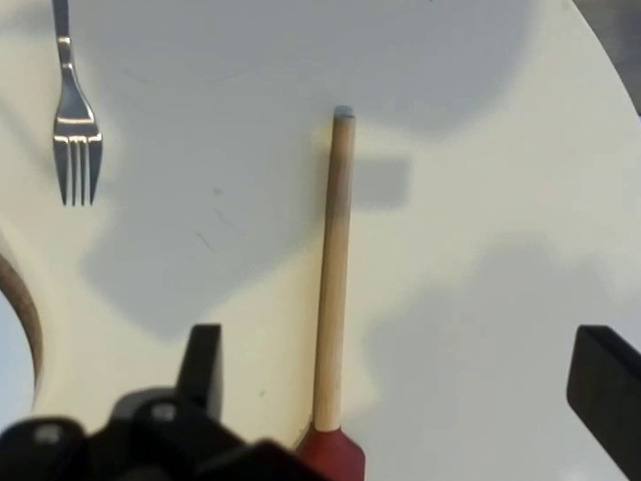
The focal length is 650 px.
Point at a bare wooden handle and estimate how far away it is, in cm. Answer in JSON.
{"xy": [337, 214], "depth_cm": 40.2}
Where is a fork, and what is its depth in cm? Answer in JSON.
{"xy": [78, 143], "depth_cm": 37.5}
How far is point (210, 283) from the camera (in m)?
0.419
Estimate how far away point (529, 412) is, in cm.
48.1
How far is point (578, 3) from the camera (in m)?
1.110
